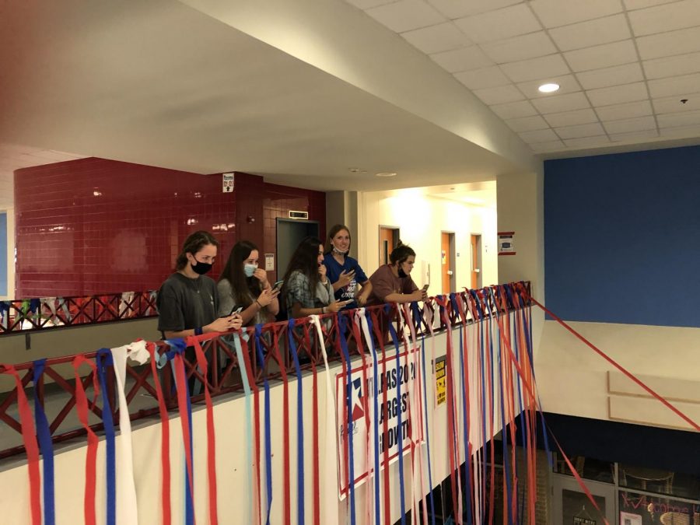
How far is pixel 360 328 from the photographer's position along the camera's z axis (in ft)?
11.0

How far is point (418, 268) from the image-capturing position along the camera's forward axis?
35.7 feet

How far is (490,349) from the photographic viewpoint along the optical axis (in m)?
5.23

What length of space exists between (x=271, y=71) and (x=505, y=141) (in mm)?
3740

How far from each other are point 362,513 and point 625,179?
20.0 feet

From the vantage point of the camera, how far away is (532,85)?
4633 millimetres

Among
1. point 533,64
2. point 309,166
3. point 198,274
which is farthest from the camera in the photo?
point 309,166

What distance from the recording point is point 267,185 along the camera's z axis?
23.9ft

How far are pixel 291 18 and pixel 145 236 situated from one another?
5267 millimetres

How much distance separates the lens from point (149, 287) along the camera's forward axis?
723 cm

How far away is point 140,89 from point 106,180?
16.1 feet

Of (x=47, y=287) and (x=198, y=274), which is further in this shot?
(x=47, y=287)

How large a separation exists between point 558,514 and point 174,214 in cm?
747

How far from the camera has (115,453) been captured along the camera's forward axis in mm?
1905

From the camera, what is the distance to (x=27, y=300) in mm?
4961

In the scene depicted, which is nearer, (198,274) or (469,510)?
(198,274)

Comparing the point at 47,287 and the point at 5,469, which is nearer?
the point at 5,469

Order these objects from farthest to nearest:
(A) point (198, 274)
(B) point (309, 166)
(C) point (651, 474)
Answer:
(C) point (651, 474)
(B) point (309, 166)
(A) point (198, 274)

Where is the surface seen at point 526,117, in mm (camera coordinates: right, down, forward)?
(1932, -1587, 5629)

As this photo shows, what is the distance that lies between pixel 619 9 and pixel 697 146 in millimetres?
4494

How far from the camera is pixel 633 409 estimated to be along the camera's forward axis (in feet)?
20.4

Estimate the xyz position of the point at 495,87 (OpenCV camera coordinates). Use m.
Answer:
(1.33, -1.60, 4.70)

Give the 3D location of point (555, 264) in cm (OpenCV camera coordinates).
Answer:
(308, 2, 770)
